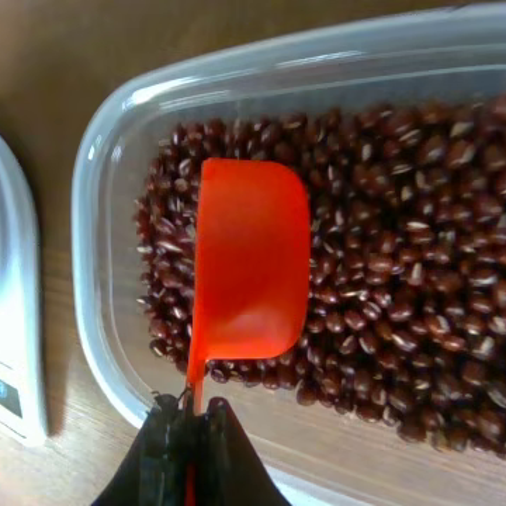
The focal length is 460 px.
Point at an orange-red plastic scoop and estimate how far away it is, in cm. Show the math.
Position in the image: (252, 250)
Endpoints: (196, 283), (307, 290)
Apparent span = sqrt((307 - 196)^2 + (290 - 283)^2) = 111 px
True span ≈ 2.7 cm
Distance = focal length * true span / apparent span = 460 * 2.7 / 111 = 11.2 cm
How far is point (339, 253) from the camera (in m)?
0.14
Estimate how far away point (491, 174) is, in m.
0.11
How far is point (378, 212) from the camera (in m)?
0.13
